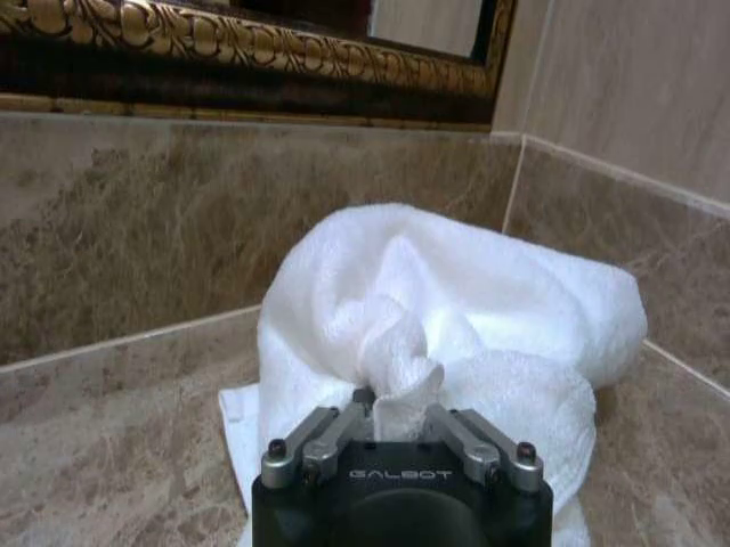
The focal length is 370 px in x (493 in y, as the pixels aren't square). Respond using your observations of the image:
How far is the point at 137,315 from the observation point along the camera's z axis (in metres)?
0.273

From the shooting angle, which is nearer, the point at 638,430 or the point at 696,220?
the point at 638,430

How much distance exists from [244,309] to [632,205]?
0.394 metres

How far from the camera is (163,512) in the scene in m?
0.186

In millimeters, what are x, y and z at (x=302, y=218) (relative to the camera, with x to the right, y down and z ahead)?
(-57, -39, 325)

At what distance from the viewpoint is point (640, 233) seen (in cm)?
38.2

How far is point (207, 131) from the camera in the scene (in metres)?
0.262

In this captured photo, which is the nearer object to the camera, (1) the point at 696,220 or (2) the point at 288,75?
(2) the point at 288,75

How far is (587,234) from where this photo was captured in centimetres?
42.1

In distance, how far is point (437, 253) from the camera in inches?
9.78

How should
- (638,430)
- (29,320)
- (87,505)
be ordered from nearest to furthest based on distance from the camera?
(87,505)
(29,320)
(638,430)

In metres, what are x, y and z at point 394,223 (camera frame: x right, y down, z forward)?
(0.017, -0.027, 0.250)

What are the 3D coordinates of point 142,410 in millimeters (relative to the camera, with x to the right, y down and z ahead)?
(-140, 62, 229)

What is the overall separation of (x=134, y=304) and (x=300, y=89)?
171 millimetres

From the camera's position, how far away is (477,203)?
0.450 meters

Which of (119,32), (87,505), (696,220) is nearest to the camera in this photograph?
(87,505)

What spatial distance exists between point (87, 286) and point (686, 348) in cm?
51.1

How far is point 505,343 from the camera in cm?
22.6

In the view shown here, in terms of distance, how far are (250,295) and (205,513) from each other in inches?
6.08

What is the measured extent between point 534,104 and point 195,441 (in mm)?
462

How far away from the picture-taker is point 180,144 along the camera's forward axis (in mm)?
256

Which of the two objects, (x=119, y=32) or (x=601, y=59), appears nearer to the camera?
(x=119, y=32)

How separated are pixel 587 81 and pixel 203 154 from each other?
0.411 meters
